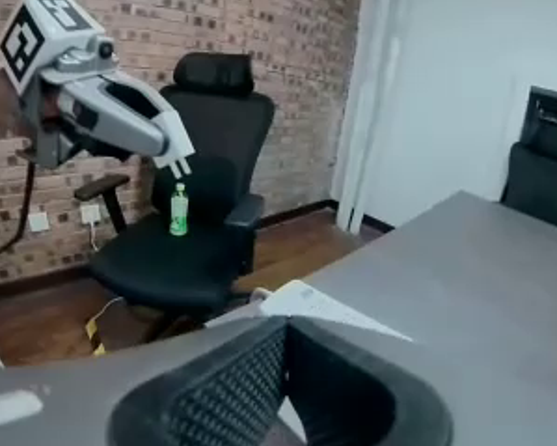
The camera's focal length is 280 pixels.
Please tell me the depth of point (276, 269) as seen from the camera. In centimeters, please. Around 159.7cm
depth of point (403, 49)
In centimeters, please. Around 157.3cm
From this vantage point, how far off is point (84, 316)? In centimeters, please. Around 110.2cm
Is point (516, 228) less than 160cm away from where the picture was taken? Yes
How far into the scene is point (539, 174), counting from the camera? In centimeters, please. Around 112.8cm
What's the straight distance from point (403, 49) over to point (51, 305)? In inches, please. Around 98.0in
